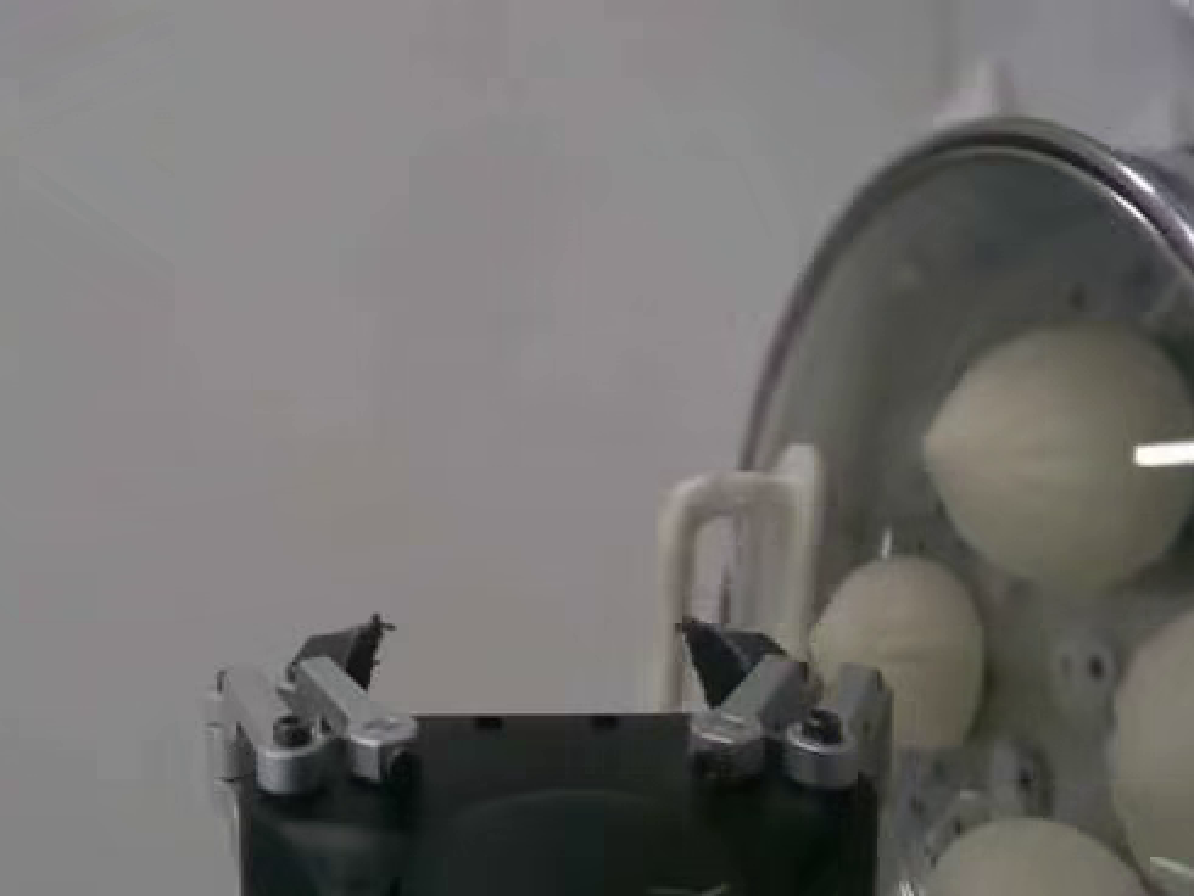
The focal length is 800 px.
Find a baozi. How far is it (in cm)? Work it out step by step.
Position in the image: (1061, 456)
Edge pixels: (1014, 340), (1125, 578)
Size in the image = sqrt((1125 - 1014)^2 + (578 - 340)^2) = 263 px
True size: about 7.2 cm
Depth = focal length * true size / size in the image = 800 * 7.2 / 263 = 21.9 cm
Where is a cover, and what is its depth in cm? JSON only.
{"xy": [975, 181], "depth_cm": 23.8}
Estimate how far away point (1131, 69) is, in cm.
45.3
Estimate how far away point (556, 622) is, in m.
0.559
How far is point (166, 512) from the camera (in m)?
0.551
